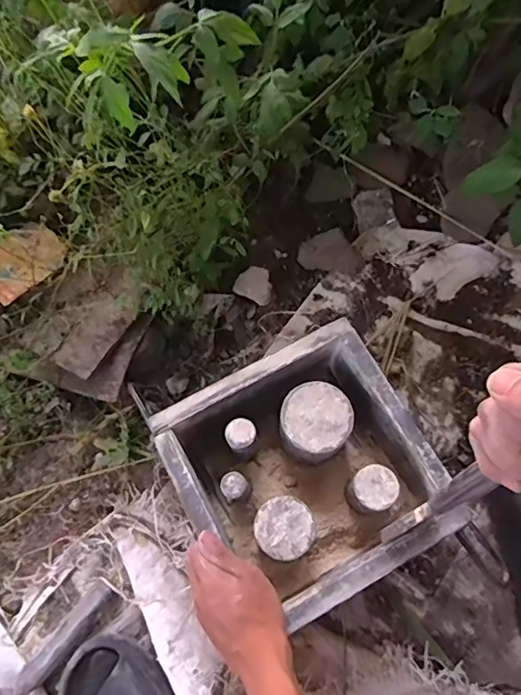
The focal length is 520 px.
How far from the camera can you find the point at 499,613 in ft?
1.94

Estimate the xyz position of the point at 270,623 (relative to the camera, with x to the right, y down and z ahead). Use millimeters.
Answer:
(8, 232, 436)

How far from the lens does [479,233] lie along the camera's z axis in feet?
2.37

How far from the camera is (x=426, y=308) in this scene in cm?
70.8

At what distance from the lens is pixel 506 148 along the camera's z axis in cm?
52.4

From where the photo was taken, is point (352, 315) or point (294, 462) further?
point (352, 315)

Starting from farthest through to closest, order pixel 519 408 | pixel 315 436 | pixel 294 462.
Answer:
1. pixel 294 462
2. pixel 315 436
3. pixel 519 408

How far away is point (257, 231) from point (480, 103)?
1.196 ft

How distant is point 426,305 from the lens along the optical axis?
708mm

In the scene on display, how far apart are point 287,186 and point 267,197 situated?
0.104ft

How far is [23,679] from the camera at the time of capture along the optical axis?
21.32 inches

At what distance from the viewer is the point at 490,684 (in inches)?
21.94

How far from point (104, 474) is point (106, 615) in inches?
6.23

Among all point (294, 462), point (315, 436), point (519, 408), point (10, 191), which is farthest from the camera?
point (10, 191)

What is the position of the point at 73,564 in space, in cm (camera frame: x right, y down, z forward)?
(-21.9, 25.4, 60.6)

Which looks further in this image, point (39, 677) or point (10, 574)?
point (10, 574)

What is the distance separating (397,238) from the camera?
0.72 meters

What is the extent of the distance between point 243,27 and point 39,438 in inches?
20.34

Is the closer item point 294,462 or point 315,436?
point 315,436

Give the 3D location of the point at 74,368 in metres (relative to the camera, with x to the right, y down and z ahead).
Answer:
(-0.228, 0.026, 0.638)

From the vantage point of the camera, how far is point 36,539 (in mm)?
620

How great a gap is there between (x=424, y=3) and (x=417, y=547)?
23.81 inches

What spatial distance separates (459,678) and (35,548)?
0.50 m
